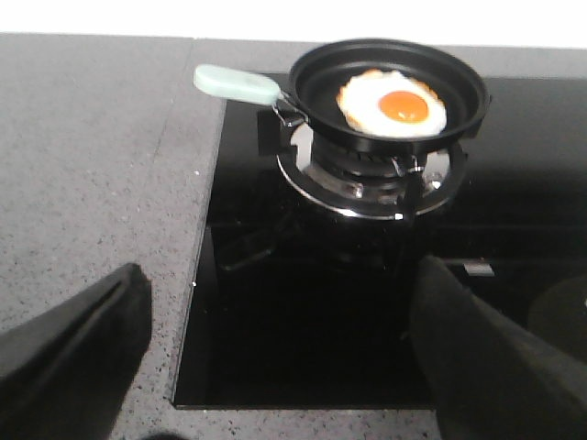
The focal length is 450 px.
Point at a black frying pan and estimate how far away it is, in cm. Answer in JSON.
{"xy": [326, 68], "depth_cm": 43.0}
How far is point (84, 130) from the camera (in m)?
0.467
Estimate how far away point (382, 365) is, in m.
0.289
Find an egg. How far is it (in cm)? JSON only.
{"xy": [390, 104], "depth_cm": 37.3}
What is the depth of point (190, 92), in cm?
52.9
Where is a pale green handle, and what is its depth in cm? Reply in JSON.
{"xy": [218, 82], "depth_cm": 31.7}
